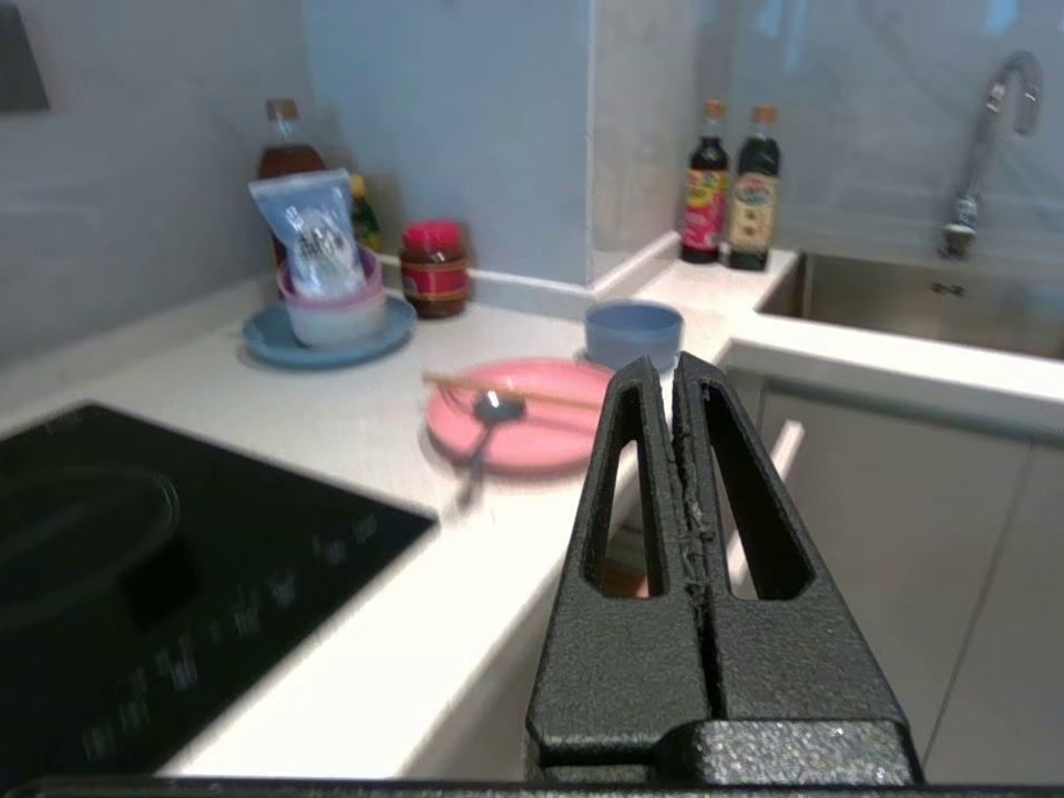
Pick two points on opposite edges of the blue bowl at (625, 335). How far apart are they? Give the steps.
Actual size ≈ 10.3 cm
Edge pixels: (586, 334), (681, 338)
Size in pixels = √((681 - 586)² + (338 - 334)²) = 95 px
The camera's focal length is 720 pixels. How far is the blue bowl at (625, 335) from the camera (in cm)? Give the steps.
Depth = focal length × actual size / size in pixels = 720 × 10.3 / 95 = 78.1 cm
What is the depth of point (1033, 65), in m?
1.085
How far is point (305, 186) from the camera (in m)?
0.768
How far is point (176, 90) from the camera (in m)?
0.773
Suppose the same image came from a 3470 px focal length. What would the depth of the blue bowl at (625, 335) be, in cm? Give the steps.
Depth = focal length × actual size / size in pixels = 3470 × 10.3 / 95 = 376.2 cm
